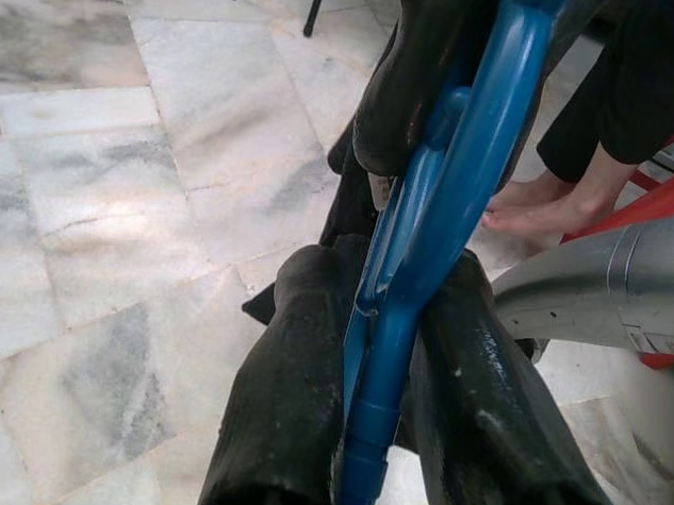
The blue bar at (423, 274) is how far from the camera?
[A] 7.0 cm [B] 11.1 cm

[A] 7.0 cm

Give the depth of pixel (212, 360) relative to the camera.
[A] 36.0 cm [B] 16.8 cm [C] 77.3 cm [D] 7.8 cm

[C] 77.3 cm

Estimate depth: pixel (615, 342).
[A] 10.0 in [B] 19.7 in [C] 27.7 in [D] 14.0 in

[D] 14.0 in

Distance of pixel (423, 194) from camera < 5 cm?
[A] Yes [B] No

[B] No

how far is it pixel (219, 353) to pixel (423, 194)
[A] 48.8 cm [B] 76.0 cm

[B] 76.0 cm

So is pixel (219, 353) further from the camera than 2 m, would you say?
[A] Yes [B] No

[B] No

